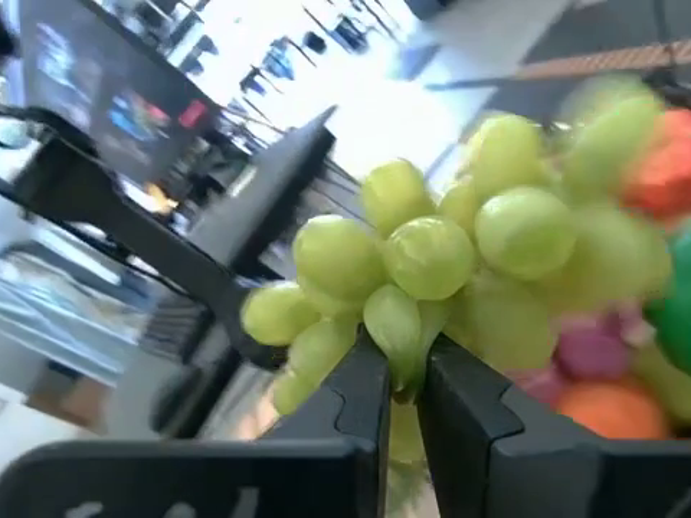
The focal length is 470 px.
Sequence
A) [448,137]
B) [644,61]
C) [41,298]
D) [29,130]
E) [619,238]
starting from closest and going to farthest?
[619,238] < [29,130] < [644,61] < [448,137] < [41,298]

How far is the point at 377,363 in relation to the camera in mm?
83

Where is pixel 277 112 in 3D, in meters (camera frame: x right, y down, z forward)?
(-0.665, -1.429, 4.600)

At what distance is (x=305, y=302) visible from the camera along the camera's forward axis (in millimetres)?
121

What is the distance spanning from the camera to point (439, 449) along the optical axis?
8.5 cm

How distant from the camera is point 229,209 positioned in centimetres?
105.1

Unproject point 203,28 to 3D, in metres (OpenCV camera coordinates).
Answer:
(-1.287, -2.104, 4.286)

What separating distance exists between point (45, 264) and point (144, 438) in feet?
16.50

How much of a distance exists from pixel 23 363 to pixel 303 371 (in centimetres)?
564.9

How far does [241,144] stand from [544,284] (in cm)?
126.7

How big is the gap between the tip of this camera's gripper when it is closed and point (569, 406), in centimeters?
16.1

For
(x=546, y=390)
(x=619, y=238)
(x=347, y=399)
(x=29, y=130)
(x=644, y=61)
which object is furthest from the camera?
(x=644, y=61)

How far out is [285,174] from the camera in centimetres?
87.8

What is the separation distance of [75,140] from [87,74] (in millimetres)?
501

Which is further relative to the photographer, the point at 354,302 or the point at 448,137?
the point at 448,137

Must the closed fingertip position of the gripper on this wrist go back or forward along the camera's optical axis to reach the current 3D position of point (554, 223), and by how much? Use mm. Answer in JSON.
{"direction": "back", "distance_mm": 18}

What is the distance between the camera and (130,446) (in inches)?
1.40

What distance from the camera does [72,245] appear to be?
16.870ft

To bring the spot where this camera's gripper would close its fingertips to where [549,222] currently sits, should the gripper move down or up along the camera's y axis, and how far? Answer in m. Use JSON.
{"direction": "up", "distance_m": 0.027}

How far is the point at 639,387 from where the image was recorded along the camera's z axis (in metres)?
0.23

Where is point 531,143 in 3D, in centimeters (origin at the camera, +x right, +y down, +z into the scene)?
(4.2, -2.6, 10.4)

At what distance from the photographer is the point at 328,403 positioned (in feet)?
0.22

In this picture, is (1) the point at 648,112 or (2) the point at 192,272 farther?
(2) the point at 192,272

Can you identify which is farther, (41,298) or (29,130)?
(41,298)

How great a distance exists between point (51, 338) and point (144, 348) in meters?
3.49

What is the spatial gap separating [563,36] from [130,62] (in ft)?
8.03

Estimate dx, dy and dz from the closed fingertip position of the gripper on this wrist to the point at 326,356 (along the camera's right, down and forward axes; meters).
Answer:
(-0.019, 0.004, 0.002)
